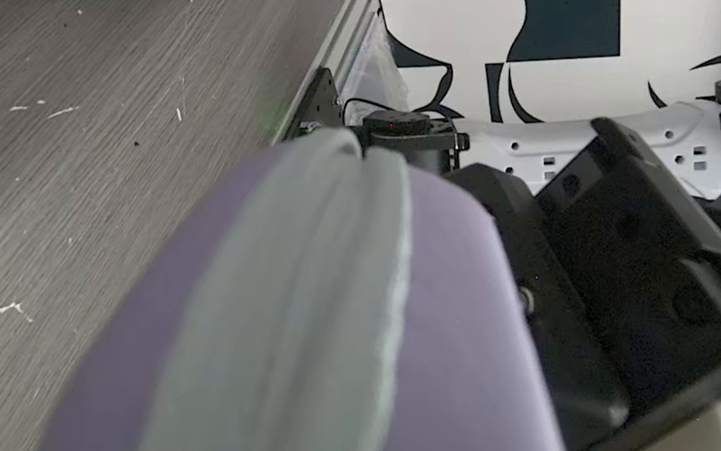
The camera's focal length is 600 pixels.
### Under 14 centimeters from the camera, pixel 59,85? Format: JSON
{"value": false}

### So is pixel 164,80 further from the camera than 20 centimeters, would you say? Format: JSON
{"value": true}

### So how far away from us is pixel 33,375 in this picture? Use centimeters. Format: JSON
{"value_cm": 29.0}

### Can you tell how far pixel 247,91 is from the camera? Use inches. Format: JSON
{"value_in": 18.4}

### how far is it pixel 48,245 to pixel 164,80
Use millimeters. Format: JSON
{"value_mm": 124}

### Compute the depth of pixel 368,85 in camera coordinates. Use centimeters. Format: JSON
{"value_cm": 71.3}

